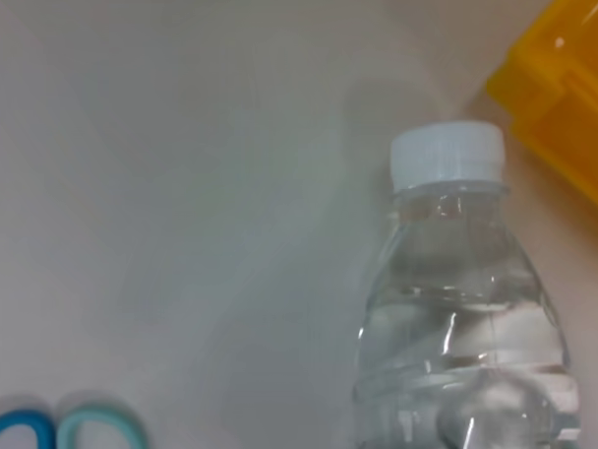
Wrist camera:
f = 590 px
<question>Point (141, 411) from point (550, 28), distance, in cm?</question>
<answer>16.6 cm</answer>
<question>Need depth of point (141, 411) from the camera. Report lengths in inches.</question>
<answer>7.4 in</answer>
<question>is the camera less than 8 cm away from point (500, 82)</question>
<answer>No</answer>
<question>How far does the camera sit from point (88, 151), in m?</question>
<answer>0.197 m</answer>
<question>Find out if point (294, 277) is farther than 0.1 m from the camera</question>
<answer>Yes</answer>
